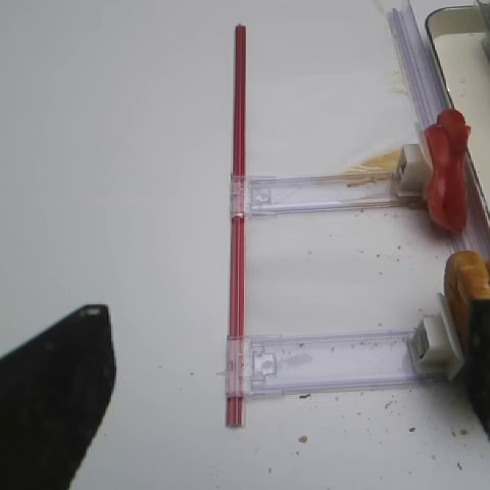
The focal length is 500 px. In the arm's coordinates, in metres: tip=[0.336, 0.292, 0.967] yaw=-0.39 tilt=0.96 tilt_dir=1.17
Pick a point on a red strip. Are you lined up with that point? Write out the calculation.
Red strip: pixel (236, 225)
Spot straight below the gripper: (286, 468)
Gap right in the image: about -0.036 m
Gap up in the image: about 0.172 m
Image right, in the arm's axes = (cos(yaw), sin(yaw)) = (cos(-0.39), sin(-0.39)) = (0.925, -0.380)
Image up, in the arm's axes = (-sin(yaw), cos(yaw)) = (0.380, 0.925)
Move = gap right * image right + gap up * image up = -0.036 * (0.925, -0.380) + 0.172 * (0.380, 0.925) = (0.032, 0.173) m
Target = tip + move = (0.336, 0.292) + (0.032, 0.173) = (0.368, 0.465) m
Length of the move = sqrt(0.032^2 + 0.173^2) = 0.176 m
Lined up (within 0.02 m)? 0.176 >= 0.02, so no
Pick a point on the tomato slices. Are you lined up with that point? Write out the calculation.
Tomato slices: pixel (446, 169)
Spot straight below the gripper: (286, 468)
Gap right in the image: about 0.114 m
Gap up in the image: about 0.178 m
Image right, in the arm's axes = (cos(yaw), sin(yaw)) = (cos(-0.39), sin(-0.39)) = (0.925, -0.380)
Image up, in the arm's axes = (-sin(yaw), cos(yaw)) = (0.380, 0.925)
Move = gap right * image right + gap up * image up = 0.114 * (0.925, -0.380) + 0.178 * (0.380, 0.925) = (0.173, 0.121) m
Target = tip + move = (0.336, 0.292) + (0.173, 0.121) = (0.509, 0.413) m
Length of the move = sqrt(0.173^2 + 0.121^2) = 0.211 m
Lined up (within 0.02 m)? 0.211 >= 0.02, so no
